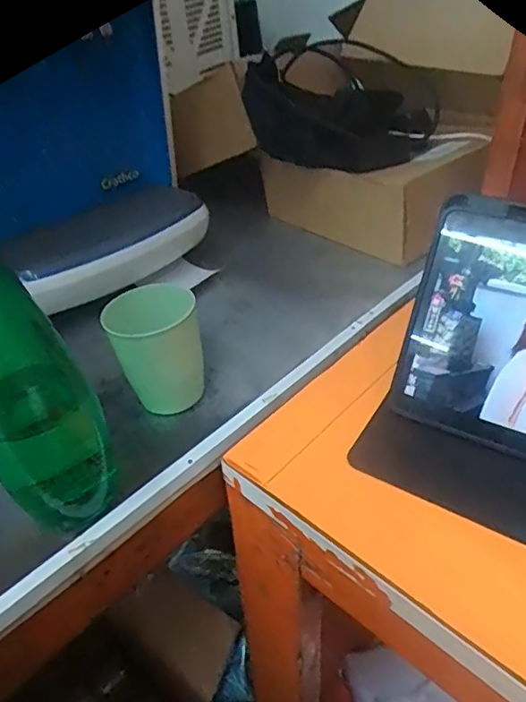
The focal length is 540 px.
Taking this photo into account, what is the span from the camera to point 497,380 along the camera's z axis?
0.412 metres

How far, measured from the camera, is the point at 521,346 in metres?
0.402

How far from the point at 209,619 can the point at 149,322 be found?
1.828ft

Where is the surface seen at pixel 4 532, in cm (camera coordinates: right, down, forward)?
(-18.4, 12.9, 38.9)

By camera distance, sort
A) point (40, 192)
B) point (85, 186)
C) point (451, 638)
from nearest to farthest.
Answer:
point (451, 638)
point (40, 192)
point (85, 186)

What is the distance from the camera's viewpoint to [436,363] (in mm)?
431

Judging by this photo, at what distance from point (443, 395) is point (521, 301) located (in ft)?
0.298

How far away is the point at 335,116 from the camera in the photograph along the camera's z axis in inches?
24.21

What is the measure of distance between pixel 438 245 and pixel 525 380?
0.392 feet

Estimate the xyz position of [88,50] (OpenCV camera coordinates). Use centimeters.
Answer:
(-17.0, -29.2, 53.1)

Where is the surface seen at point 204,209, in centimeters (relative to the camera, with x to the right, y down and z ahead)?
(-7.2, -17.5, 67.4)

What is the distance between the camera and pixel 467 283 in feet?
1.368

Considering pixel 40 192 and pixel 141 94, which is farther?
pixel 141 94

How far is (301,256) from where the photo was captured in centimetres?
66.9

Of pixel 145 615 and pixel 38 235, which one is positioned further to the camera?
pixel 145 615

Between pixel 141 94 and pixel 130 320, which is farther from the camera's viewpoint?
pixel 141 94

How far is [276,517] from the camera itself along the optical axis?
40.4cm

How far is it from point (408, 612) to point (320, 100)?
52.0 cm

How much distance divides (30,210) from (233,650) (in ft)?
2.017

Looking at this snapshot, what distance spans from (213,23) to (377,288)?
57.6 centimetres

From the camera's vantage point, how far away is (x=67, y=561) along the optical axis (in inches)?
14.66

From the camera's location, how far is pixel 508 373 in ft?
1.337

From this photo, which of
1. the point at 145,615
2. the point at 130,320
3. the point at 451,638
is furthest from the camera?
the point at 145,615
